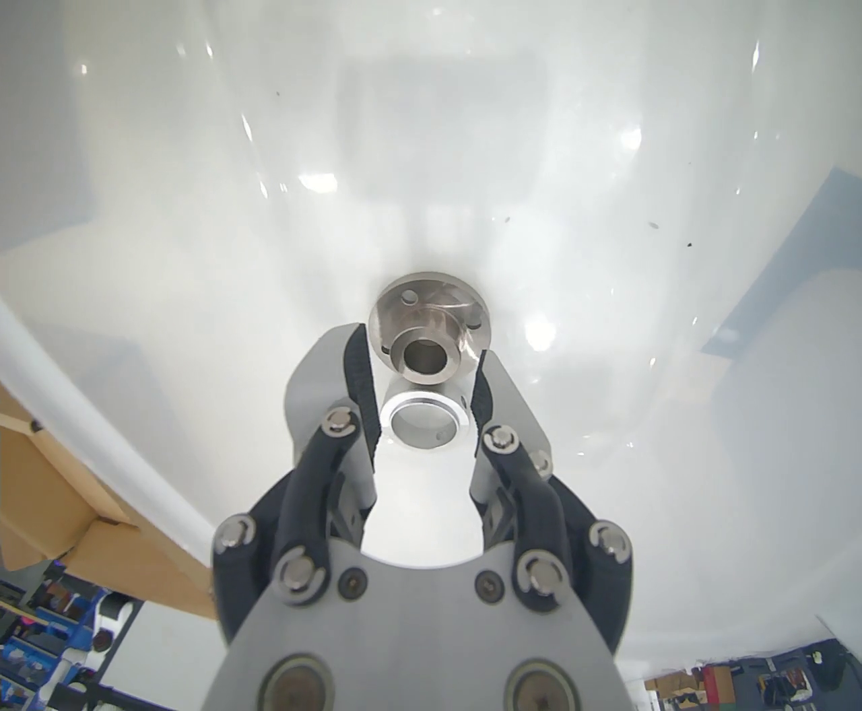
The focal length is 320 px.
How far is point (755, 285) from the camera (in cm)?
12.1
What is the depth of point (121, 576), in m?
0.334
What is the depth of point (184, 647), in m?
0.575
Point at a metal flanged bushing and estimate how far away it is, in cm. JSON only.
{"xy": [429, 324], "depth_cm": 13.2}
